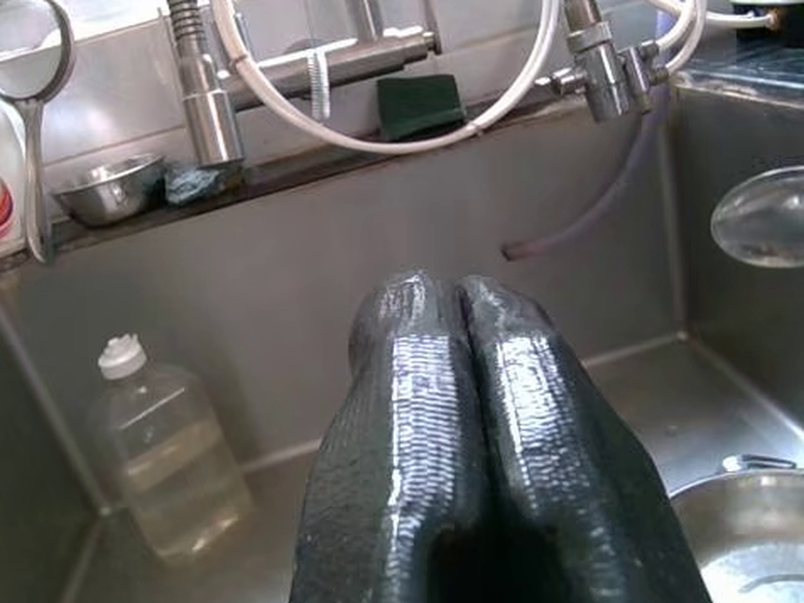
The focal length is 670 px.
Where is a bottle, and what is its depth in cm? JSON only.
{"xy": [162, 450], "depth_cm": 47.4}
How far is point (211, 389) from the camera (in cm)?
54.1
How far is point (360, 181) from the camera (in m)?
0.506
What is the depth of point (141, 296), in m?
0.510
